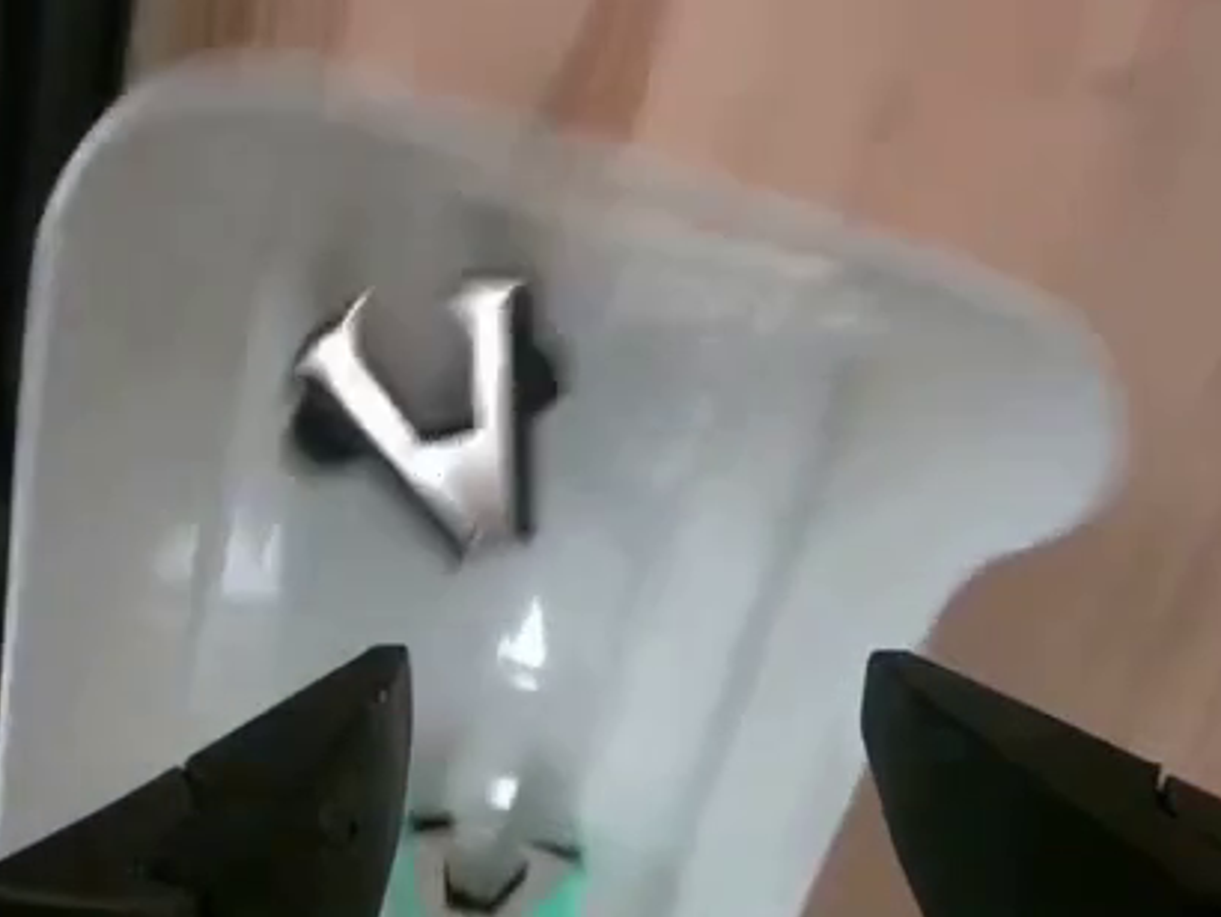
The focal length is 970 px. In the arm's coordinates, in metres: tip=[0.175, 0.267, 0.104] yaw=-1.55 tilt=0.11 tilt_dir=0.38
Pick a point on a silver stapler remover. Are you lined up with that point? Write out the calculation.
Silver stapler remover: pixel (454, 468)
Spot straight below the gripper: (631, 518)
Error right in the image ≈ -0.036 m
Error up in the image ≈ 0.013 m
Image right, in the arm's axes = (cos(yaw), sin(yaw)) = (cos(-1.55), sin(-1.55)) = (0.021, -1.000)
Image up, in the arm's axes = (-sin(yaw), cos(yaw)) = (1.000, 0.021)
Move = error right * image right + error up * image up = -0.036 * (0.021, -1.000) + 0.013 * (1.000, 0.021) = (0.012, 0.036) m
Target = tip + move = (0.175, 0.267) + (0.012, 0.036) = (0.187, 0.303) m
Length of the move = sqrt(0.012^2 + 0.036^2) = 0.038 m
Lined up (within 0.02 m)? 0.038 >= 0.02, so no
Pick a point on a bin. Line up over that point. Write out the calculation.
Bin: pixel (912, 418)
Spot straight below the gripper: (631, 518)
Error right in the image ≈ 0.059 m
Error up in the image ≈ 0.021 m
Image right, in the arm's axes = (cos(yaw), sin(yaw)) = (cos(-1.55), sin(-1.55)) = (0.021, -1.000)
Image up, in the arm's axes = (-sin(yaw), cos(yaw)) = (1.000, 0.021)
Move = error right * image right + error up * image up = 0.059 * (0.021, -1.000) + 0.021 * (1.000, 0.021) = (0.022, -0.059) m
Target = tip + move = (0.175, 0.267) + (0.022, -0.059) = (0.197, 0.208) m
Length of the move = sqrt(0.022^2 + (-0.059)^2) = 0.063 m
Lined up already (within 0.02 m)? 0.063 >= 0.02, so no
